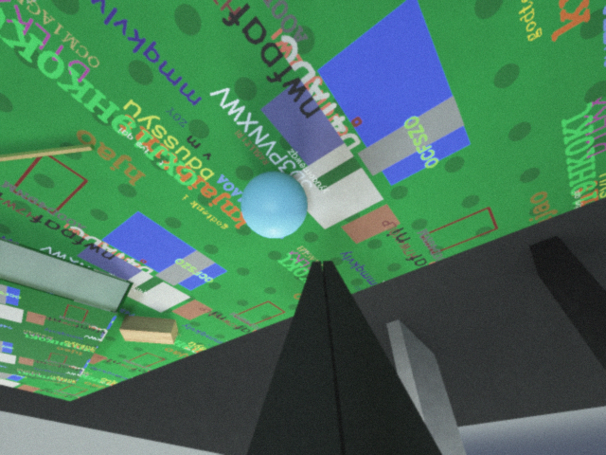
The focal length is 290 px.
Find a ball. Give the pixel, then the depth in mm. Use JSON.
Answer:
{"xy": [274, 204], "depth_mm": 145}

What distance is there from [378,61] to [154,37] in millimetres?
96

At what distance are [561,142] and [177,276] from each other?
269 mm

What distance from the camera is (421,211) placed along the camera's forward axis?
0.191 metres

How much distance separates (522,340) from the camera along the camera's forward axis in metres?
1.928

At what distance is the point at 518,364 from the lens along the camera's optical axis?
7.226 feet

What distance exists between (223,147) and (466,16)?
4.87 inches

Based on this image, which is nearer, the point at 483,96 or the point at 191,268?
the point at 483,96

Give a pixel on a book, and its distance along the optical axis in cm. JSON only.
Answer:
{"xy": [53, 313], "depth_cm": 22.5}

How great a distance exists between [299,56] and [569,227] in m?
1.547

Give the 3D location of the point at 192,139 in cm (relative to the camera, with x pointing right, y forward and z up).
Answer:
(-5.9, 15.6, 4.7)

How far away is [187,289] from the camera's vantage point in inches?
9.97

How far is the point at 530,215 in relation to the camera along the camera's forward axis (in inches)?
7.61

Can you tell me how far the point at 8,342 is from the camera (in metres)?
0.260

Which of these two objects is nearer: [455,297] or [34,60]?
[34,60]

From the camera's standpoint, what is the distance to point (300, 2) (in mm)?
115

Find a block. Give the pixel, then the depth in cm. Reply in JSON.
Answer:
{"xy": [149, 329], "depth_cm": 27.8}

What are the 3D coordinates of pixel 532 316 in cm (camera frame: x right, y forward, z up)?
(133.9, 170.7, -51.6)

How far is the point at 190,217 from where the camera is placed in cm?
19.5

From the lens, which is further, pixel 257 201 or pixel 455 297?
pixel 455 297
